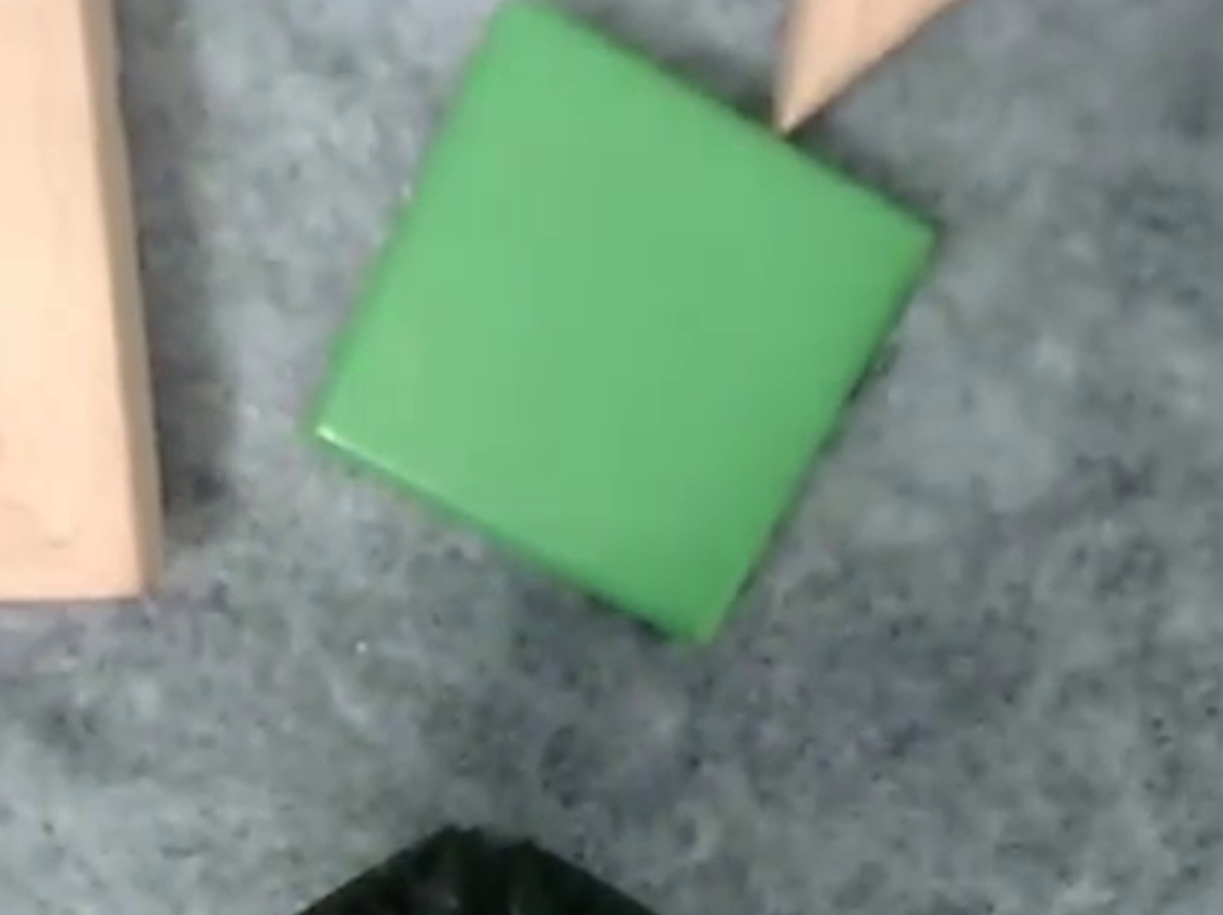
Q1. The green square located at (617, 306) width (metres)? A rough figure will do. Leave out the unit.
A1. 0.03

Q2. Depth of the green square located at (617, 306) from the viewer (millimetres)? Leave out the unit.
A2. 96

